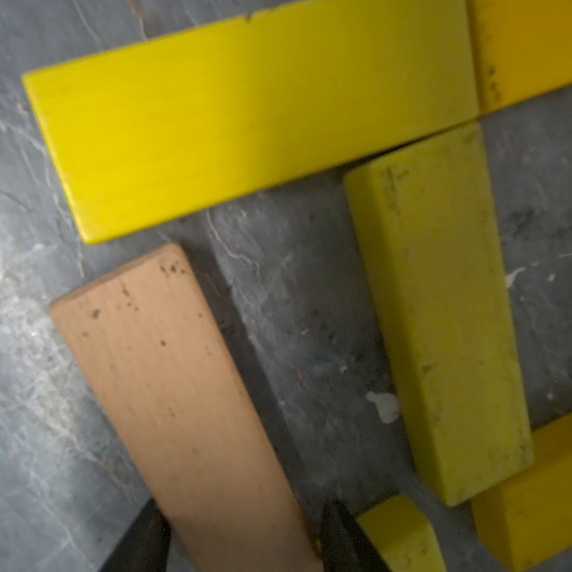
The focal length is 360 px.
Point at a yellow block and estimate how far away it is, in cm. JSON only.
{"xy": [419, 193], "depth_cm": 7.7}
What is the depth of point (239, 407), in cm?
7.9
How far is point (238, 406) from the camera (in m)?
0.08
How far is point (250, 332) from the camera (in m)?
0.09
